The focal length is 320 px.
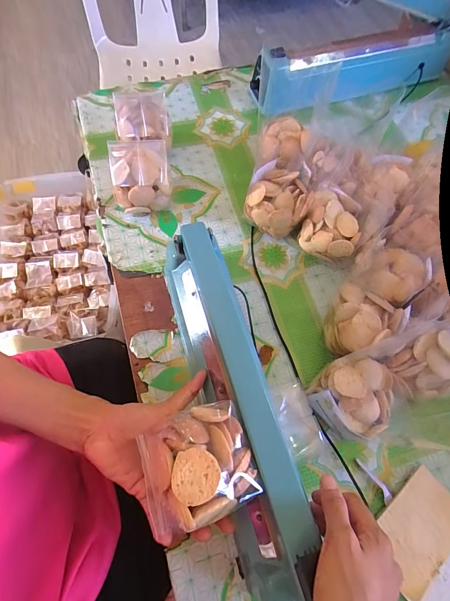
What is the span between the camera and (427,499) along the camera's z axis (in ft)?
1.203

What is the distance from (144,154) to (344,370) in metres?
0.397

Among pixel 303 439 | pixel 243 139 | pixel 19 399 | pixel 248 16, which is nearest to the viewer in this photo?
pixel 19 399

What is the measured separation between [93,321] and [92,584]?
2.021 feet

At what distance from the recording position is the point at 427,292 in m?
0.398

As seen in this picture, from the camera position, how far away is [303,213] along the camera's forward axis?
44.7 cm

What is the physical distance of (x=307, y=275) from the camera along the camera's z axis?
1.587 ft

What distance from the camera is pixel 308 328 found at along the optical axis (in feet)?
1.484

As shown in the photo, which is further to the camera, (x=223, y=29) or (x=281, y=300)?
(x=223, y=29)

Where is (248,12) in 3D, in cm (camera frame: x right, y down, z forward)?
(11.1, -135.6, 149.8)

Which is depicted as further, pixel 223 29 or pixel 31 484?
pixel 223 29

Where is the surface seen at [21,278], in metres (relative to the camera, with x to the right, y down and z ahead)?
(-0.657, -0.069, 1.025)

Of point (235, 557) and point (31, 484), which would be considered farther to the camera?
point (235, 557)

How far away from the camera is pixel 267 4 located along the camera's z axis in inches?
58.42

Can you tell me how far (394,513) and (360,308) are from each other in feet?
0.769

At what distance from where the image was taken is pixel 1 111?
150.4 cm

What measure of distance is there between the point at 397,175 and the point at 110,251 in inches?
17.36

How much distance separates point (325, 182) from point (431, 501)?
0.422 metres

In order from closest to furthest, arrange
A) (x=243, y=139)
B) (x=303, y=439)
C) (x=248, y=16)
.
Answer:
1. (x=303, y=439)
2. (x=243, y=139)
3. (x=248, y=16)

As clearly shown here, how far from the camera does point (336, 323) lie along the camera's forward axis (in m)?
0.396

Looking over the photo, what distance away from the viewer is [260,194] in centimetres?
44.8

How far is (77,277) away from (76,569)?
2.696 ft

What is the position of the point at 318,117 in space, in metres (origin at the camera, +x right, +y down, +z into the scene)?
(0.175, -0.342, 0.596)
